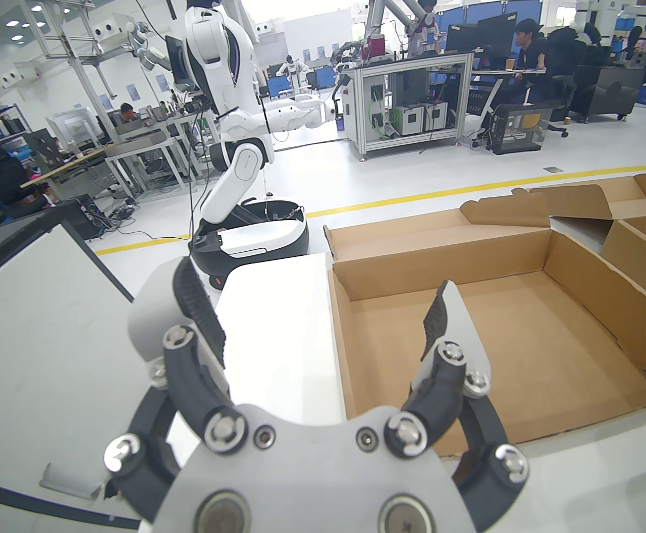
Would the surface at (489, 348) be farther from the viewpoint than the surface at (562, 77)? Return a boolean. False
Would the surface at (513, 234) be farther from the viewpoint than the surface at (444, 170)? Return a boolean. False
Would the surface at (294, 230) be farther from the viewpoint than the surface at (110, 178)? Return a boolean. False
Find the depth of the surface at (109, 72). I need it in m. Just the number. 3.87
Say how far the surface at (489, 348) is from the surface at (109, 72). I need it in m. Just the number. 6.36
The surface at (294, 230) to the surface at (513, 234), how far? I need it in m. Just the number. 1.11
